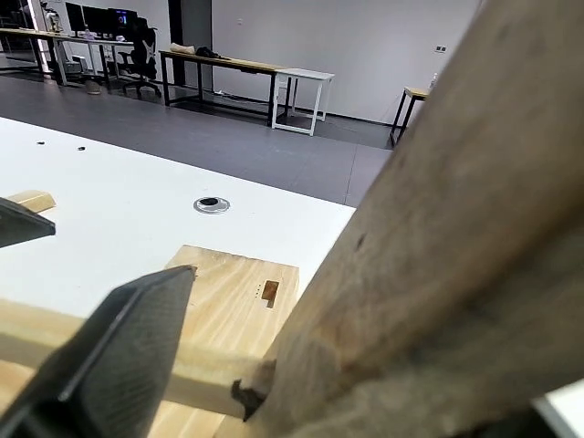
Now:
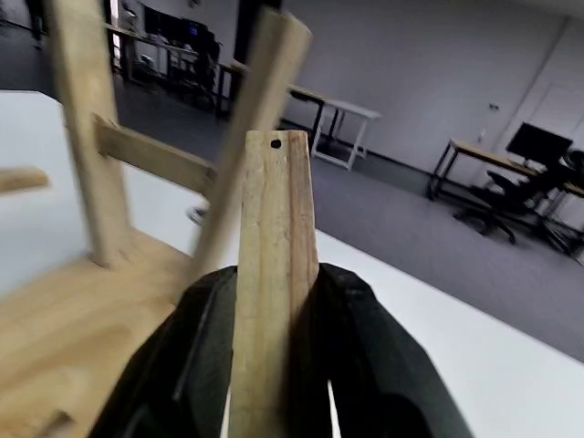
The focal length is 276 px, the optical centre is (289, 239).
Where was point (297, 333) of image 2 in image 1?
moved
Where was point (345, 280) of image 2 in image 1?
on the gripper
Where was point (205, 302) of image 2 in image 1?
on the gripper
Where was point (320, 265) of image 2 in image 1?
on the gripper
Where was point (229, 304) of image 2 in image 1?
on the gripper
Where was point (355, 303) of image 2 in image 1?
on the gripper
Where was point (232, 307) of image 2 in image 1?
on the gripper
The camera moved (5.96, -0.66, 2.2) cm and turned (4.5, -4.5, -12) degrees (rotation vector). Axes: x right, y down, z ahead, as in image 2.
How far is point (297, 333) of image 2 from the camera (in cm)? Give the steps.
In image 1: it moved, so can't triangulate
Estimated depth ≈ 8.4 cm
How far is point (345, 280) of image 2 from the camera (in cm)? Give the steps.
In image 1: it moves with the camera, so can't triangulate
Estimated depth ≈ 7.9 cm
